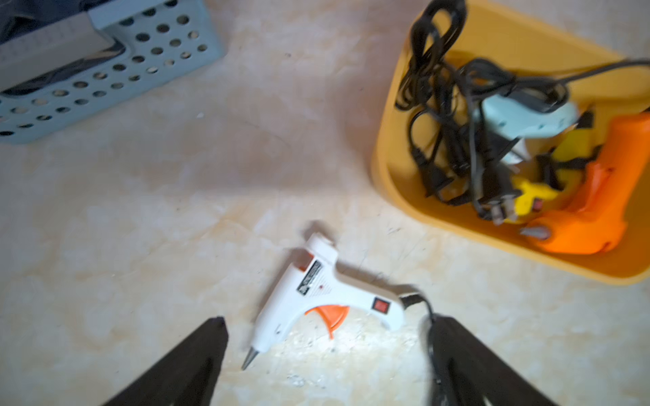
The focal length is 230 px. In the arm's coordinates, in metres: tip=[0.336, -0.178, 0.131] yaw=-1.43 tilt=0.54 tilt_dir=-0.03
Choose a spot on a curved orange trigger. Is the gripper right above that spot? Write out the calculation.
Curved orange trigger: at (332, 313)
Spot straight below the gripper: (316, 270)
Error right in the picture ≈ 0.015 m
Error up in the picture ≈ -0.038 m
Picture right, in the arm's axes = (cos(yaw), sin(yaw)) = (cos(-1.43), sin(-1.43)) = (0.140, -0.990)
Picture up, in the arm's axes = (-sin(yaw), cos(yaw)) = (0.990, 0.140)
Move = error right · picture right + error up · picture up = 0.015 · (0.140, -0.990) + (-0.038) · (0.990, 0.140) = (-0.036, -0.020) m
Goal = tip + move = (0.336, -0.178) + (-0.036, -0.020) = (0.300, -0.198) m
Distance to move = √((-0.036)² + (-0.020)²) = 0.041 m
Lined up (within 0.02 m)? 0.041 ≥ 0.02, so no
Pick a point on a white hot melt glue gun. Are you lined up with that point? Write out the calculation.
White hot melt glue gun: at (312, 288)
Spot straight below the gripper: (316, 270)
Error right in the picture ≈ -0.004 m
Error up in the picture ≈ -0.014 m
Picture right, in the arm's axes = (cos(yaw), sin(yaw)) = (cos(-1.43), sin(-1.43)) = (0.140, -0.990)
Picture up, in the arm's axes = (-sin(yaw), cos(yaw)) = (0.990, 0.140)
Move = error right · picture right + error up · picture up = -0.004 · (0.140, -0.990) + (-0.014) · (0.990, 0.140) = (-0.014, 0.002) m
Goal = tip + move = (0.336, -0.178) + (-0.014, 0.002) = (0.322, -0.176) m
Distance to move = √((-0.014)² + 0.002²) = 0.014 m
Lined up (within 0.02 m)? 0.014 < 0.02, so yes
